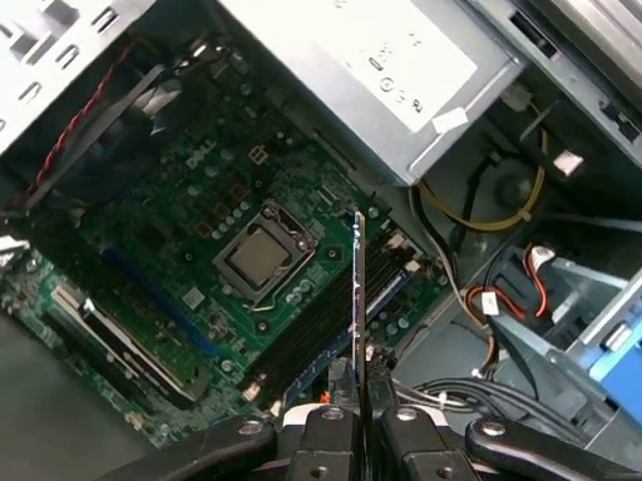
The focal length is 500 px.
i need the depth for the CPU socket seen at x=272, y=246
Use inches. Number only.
14.3
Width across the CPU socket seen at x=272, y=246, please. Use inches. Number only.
2.6
